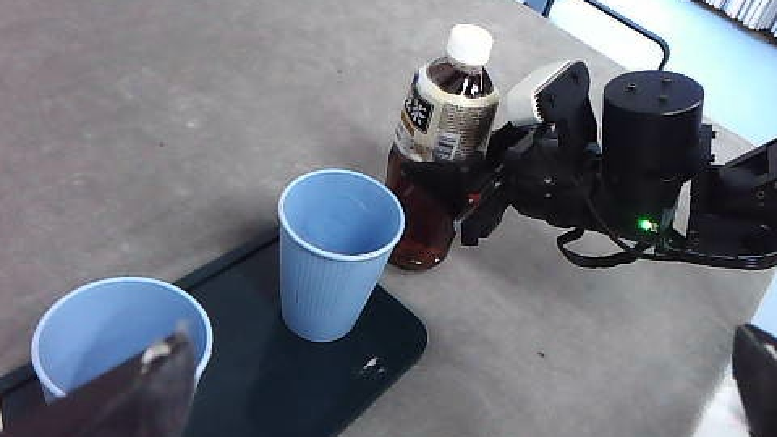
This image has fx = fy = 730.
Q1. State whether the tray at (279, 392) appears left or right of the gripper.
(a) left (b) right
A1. a

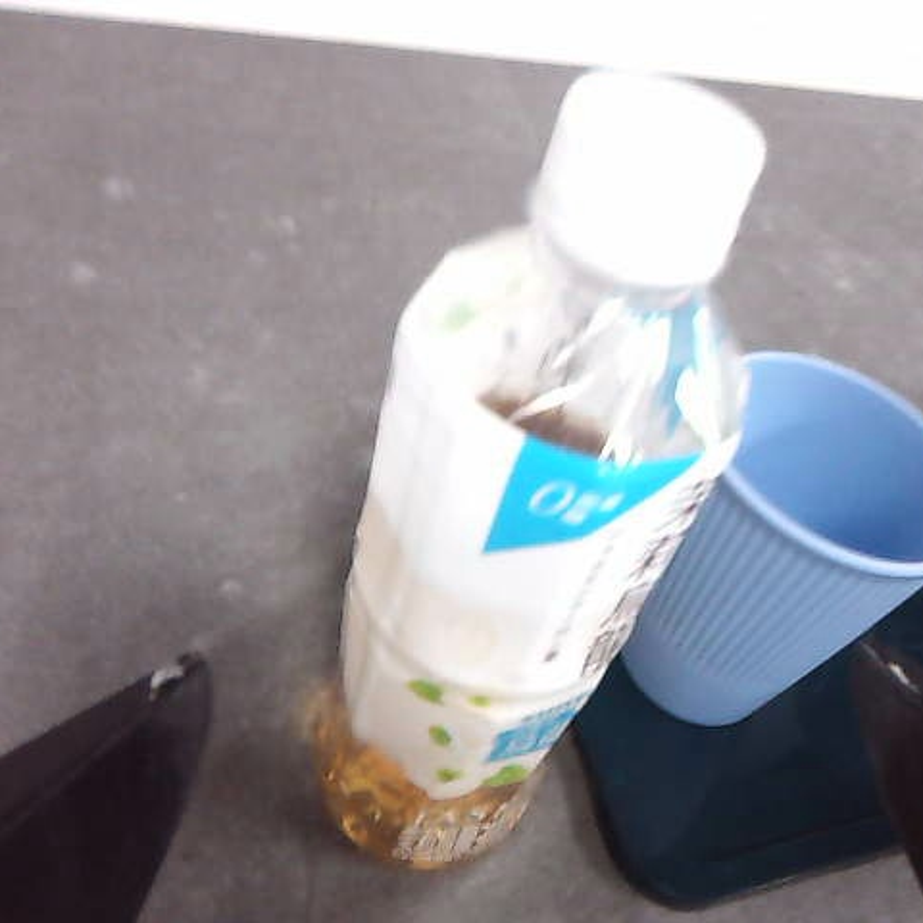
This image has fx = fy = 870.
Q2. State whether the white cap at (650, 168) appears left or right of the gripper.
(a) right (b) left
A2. a

